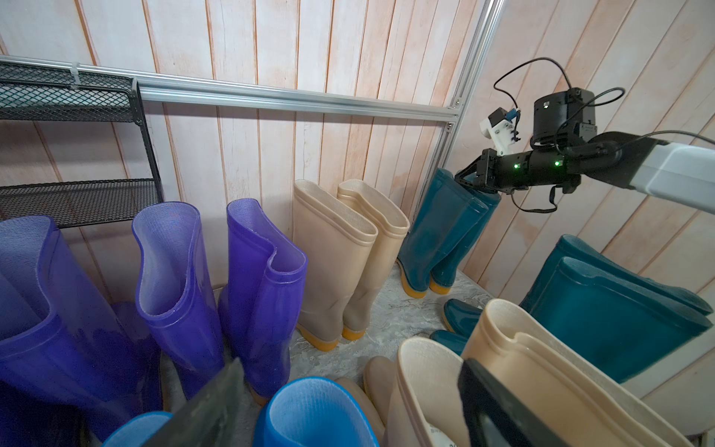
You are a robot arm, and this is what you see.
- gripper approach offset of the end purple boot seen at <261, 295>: 14.0 cm
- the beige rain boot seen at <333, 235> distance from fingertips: 26.1 cm
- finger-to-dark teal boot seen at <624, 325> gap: 43.7 cm
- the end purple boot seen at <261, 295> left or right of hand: Left
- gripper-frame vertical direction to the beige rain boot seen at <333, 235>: Down
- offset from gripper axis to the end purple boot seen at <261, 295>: Left: 9.2 cm and down: 8.7 cm
